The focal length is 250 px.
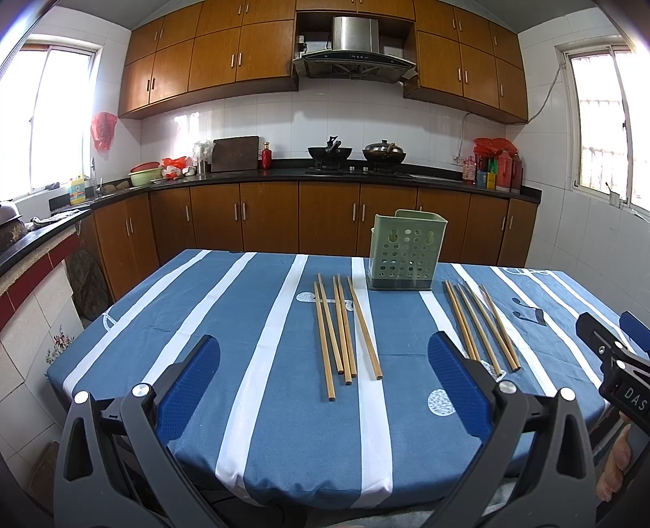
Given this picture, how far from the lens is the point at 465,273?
555 millimetres

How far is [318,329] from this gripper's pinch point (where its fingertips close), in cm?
23.6

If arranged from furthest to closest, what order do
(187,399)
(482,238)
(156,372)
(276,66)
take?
(482,238) > (276,66) > (156,372) > (187,399)

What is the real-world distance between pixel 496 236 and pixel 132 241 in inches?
105.23

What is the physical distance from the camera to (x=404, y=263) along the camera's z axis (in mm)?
450

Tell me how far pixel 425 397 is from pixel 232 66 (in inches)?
81.72

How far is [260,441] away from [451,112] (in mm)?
2505

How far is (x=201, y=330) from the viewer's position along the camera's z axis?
33.1 cm

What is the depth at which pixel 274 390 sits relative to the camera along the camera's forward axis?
24.8cm

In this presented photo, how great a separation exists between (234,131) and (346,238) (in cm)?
136.4

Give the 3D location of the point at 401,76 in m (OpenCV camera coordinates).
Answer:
(0.620, -1.495, 1.525)

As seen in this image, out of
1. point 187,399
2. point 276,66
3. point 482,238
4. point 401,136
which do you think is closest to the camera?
point 187,399

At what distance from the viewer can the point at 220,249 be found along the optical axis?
1666 millimetres

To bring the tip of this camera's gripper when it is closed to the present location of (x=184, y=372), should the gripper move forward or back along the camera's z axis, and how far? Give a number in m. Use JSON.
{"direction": "back", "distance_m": 0.052}

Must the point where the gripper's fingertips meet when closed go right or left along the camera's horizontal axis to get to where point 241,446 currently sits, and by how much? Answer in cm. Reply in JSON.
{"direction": "left", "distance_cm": 7.7}

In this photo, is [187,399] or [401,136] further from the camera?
[401,136]

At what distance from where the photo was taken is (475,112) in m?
1.67

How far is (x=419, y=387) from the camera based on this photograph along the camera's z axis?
25.3cm

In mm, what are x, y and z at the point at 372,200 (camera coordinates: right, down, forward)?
(303, -404, 1536)

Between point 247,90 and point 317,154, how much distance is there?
859 mm

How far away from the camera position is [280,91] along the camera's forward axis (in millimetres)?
1711

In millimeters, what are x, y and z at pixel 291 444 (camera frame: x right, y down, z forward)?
(-31, 168, 187)

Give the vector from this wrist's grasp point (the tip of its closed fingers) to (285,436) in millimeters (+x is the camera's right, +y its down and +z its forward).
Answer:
(-37, 129, 65)

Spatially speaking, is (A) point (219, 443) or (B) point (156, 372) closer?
(A) point (219, 443)

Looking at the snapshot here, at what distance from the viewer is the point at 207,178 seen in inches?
60.95

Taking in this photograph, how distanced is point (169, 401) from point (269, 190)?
5.116 feet
